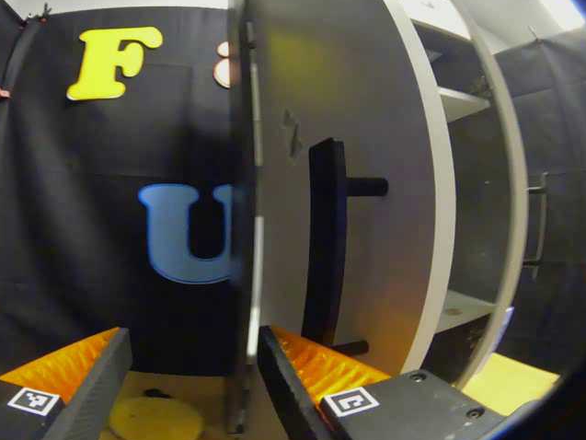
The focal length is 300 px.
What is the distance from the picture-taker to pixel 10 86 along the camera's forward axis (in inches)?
17.43

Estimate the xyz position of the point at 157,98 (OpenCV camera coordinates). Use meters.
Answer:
(-0.359, -0.386, 0.689)

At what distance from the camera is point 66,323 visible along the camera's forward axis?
588 millimetres

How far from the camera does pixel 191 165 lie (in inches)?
29.07

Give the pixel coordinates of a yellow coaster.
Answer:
[155, 423]

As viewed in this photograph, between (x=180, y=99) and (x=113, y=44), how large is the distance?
31.9 cm

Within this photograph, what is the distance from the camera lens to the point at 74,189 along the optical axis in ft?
1.965

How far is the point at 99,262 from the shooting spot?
64.2 centimetres

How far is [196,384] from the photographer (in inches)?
26.21

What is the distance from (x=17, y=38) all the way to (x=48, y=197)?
630 mm

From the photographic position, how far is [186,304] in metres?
0.753

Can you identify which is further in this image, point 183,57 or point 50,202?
point 183,57

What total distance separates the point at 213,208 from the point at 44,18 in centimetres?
95.1

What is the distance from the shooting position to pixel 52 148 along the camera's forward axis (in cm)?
55.5

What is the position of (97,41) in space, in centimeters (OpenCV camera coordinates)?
(-54.8, -62.6, 59.2)

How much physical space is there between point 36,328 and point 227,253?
61.3 centimetres

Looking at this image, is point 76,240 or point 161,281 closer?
point 76,240
